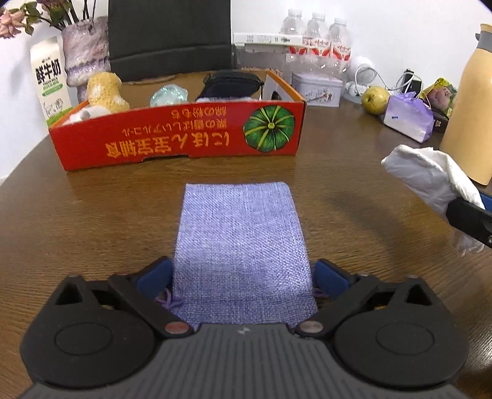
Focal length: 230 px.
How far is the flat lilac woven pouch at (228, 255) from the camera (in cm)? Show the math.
Physical size ≈ 9.6 cm
Edge pixels: (174, 256), (307, 254)
Size in the image = √((307 − 174)² + (256 − 254)²) = 133 px
Distance = focal length × physical size ÷ size in the image = 230 × 9.6 ÷ 133 = 16.6 cm
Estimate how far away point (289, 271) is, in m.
0.149
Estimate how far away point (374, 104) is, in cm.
41.3
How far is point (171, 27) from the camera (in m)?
0.326
